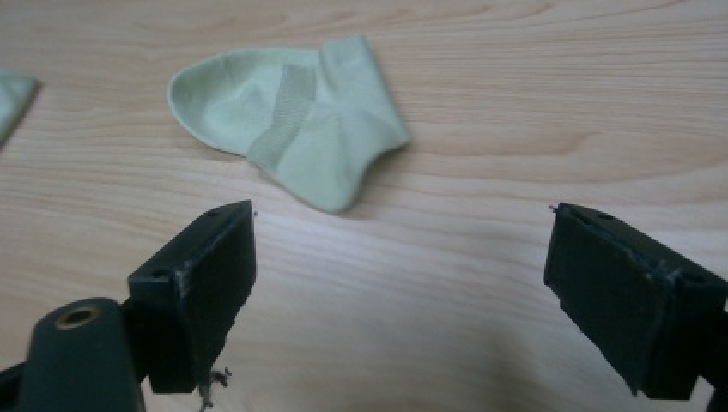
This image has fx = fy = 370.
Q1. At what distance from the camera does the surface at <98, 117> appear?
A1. I'd say 23.6 cm.

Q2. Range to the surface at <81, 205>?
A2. Depth: 19.5 cm.

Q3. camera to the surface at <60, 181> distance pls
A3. Roughly 20.9 cm.

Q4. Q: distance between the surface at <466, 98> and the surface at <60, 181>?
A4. Around 22.6 cm.

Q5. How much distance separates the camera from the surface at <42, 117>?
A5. 24.8 cm from the camera.

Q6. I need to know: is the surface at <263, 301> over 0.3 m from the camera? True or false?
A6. False.

